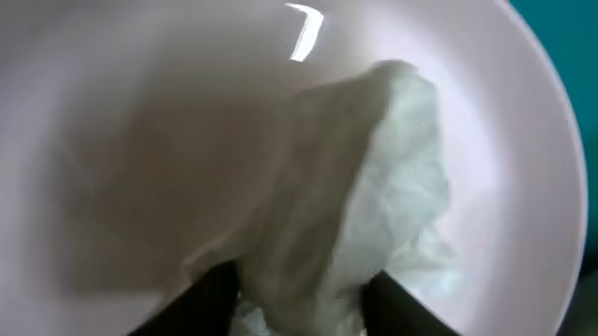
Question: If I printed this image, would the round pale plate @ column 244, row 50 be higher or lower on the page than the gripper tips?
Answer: higher

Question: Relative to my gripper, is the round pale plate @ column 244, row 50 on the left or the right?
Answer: left

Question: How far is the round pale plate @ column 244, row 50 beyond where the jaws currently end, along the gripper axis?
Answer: 0.017 m

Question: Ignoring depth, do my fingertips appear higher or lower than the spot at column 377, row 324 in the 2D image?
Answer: higher

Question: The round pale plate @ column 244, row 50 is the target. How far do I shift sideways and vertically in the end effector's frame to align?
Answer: left 0.014 m and up 0.065 m

